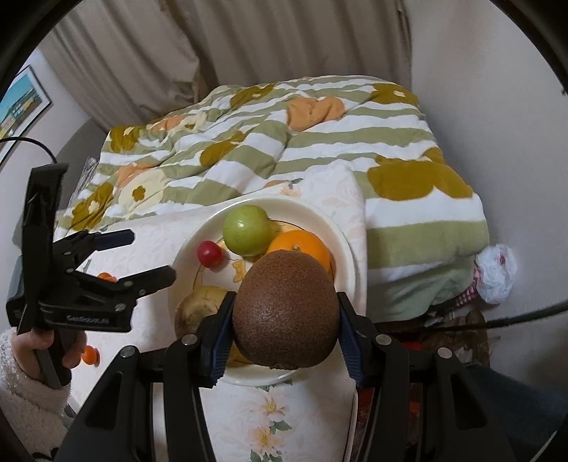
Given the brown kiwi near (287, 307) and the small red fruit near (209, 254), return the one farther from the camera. small red fruit
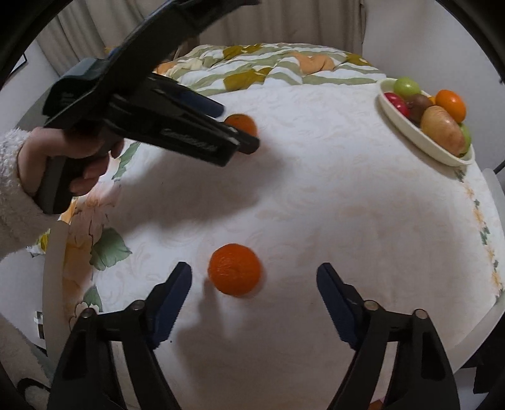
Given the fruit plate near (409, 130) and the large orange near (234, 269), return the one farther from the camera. fruit plate
